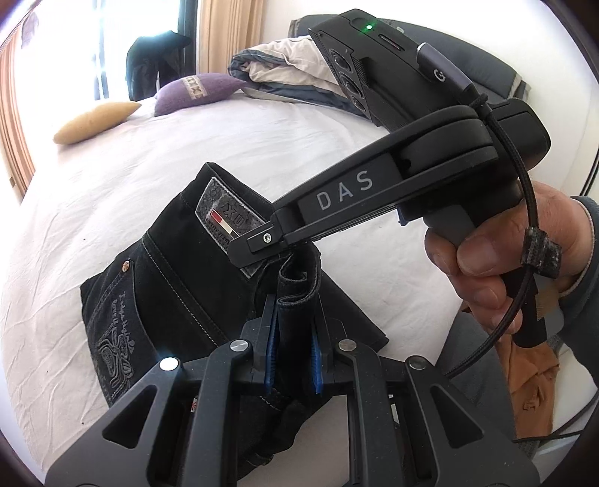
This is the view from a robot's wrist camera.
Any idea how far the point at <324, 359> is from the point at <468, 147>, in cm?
7.8 centimeters

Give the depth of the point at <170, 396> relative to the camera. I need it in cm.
5.0 centimeters

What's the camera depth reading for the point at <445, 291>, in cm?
33.2 centimeters

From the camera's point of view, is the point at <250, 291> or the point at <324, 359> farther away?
the point at <250, 291>

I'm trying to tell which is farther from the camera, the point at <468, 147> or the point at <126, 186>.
the point at <126, 186>

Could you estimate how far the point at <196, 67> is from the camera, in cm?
203.8 centimeters

